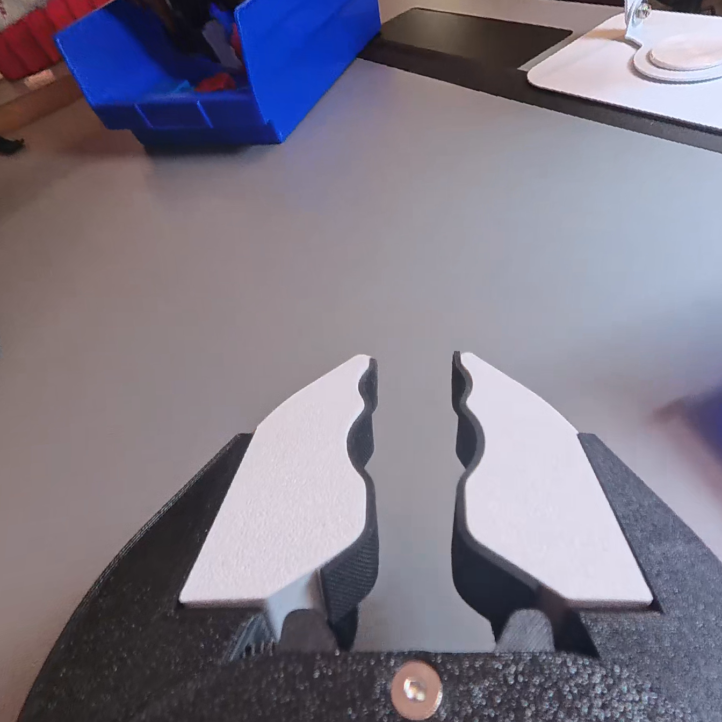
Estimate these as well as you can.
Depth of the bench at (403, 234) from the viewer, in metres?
The bench at (403, 234) sits about 0.306 metres away.
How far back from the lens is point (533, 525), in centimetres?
Estimated at 6.9 centimetres.
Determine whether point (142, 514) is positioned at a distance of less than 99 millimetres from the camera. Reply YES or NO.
NO.
